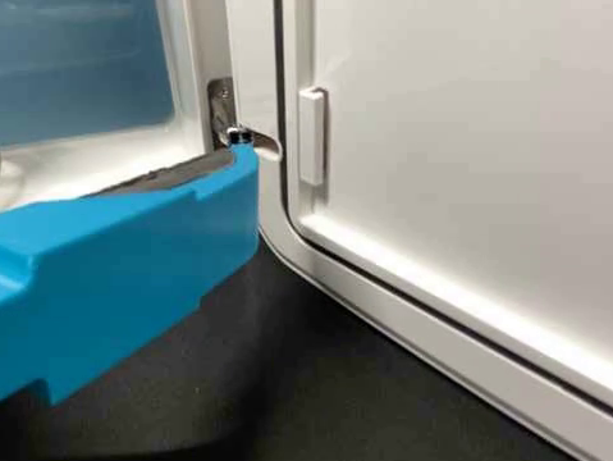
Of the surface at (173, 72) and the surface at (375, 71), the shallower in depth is the surface at (375, 71).
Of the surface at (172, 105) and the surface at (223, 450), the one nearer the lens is the surface at (223, 450).
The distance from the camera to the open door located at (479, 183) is 6.0 inches.
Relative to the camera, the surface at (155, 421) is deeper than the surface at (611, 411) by 1.3 inches.
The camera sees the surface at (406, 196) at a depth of 6.8 inches.
